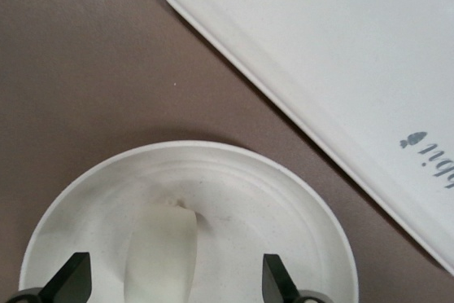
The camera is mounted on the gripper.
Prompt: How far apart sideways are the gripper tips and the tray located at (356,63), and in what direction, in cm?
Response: My estimate is 10.3 centimetres to the right.

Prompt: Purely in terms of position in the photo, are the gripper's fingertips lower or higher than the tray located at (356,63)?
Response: In the photo, the gripper's fingertips appear lower than the tray located at (356,63).

